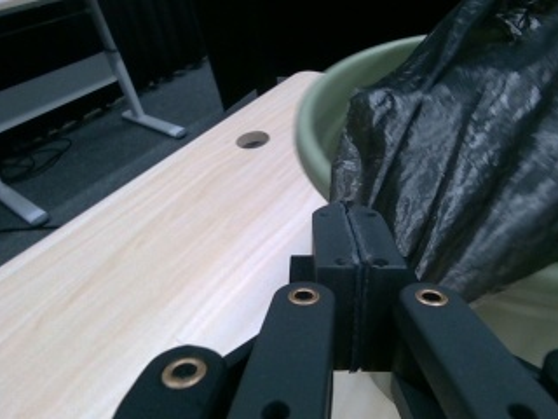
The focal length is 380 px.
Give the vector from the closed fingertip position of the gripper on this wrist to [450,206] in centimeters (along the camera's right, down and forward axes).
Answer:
(3.7, -0.8, 0.8)

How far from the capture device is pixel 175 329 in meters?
0.342

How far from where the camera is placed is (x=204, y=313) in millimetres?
349

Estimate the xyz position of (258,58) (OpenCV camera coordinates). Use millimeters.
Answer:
(-83, -647, 1633)

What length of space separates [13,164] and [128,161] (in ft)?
2.110

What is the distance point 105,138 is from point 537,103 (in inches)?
88.34

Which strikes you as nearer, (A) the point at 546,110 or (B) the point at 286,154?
(A) the point at 546,110

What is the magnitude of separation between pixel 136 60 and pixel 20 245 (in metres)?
1.404

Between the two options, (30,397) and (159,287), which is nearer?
(30,397)

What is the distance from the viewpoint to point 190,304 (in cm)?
35.9

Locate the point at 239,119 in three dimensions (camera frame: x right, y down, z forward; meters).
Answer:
(-0.062, -0.145, 0.619)

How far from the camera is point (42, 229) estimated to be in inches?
63.64

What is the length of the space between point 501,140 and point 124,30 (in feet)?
8.661

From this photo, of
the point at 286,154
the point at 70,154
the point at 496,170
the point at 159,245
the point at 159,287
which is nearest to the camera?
the point at 496,170

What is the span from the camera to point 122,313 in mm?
364

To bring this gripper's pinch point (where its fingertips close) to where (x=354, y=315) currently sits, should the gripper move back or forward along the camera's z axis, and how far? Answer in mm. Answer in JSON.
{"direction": "back", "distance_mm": 32}

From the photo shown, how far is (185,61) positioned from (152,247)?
258.4 cm

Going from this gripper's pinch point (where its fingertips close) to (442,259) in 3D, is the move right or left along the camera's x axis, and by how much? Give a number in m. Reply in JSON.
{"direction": "right", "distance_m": 0.033}

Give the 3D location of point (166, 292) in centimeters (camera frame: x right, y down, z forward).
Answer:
(-10.7, 8.0, 37.5)

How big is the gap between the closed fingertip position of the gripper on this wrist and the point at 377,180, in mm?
37

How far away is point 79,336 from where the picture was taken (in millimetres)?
353

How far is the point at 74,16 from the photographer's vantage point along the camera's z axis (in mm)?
2027

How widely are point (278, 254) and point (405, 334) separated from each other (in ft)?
1.064

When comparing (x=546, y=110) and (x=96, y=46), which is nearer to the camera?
(x=546, y=110)

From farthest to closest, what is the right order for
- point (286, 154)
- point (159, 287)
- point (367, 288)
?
point (286, 154), point (159, 287), point (367, 288)

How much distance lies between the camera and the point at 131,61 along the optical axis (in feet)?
8.027

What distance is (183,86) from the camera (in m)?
2.502
